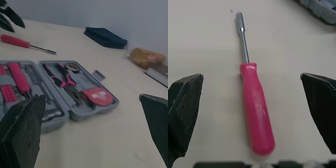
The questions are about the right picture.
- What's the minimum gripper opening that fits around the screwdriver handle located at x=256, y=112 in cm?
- 2.1 cm
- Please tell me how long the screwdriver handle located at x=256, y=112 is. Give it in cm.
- 9.5 cm
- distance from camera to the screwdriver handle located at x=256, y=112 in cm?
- 12.7 cm
